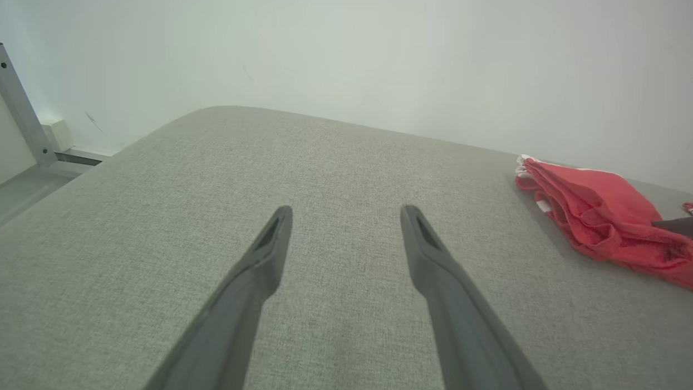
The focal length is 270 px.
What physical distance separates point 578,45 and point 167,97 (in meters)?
0.935

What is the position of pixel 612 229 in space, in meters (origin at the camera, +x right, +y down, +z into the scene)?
(0.241, 0.031, 0.236)

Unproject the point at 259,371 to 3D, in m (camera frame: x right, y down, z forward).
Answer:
(-0.054, 0.109, 0.160)

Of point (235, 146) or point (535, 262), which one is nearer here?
point (535, 262)

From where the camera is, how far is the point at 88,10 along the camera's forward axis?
582 millimetres

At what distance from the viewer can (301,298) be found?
0.196 meters

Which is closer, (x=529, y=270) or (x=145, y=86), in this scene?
(x=529, y=270)

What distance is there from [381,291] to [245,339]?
157 millimetres

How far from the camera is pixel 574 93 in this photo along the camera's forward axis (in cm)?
58.3

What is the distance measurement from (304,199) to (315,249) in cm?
6.5

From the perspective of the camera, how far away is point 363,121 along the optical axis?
0.667 m

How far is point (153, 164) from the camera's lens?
304 mm

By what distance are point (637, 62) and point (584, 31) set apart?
0.141 meters

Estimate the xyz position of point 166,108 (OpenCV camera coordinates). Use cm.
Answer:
(-46.8, -22.5, 69.6)

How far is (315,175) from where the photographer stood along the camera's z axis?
0.314m

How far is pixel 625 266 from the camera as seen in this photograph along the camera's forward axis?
0.255 metres

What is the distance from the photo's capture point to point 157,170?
29.4 centimetres

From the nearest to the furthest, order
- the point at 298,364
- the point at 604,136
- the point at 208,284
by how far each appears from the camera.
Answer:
1. the point at 298,364
2. the point at 208,284
3. the point at 604,136

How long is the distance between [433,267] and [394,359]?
0.432 feet

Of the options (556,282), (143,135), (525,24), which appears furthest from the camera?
(143,135)

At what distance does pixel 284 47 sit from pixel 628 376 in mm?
710

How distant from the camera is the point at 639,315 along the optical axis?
21.8 cm

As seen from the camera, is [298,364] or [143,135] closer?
[298,364]
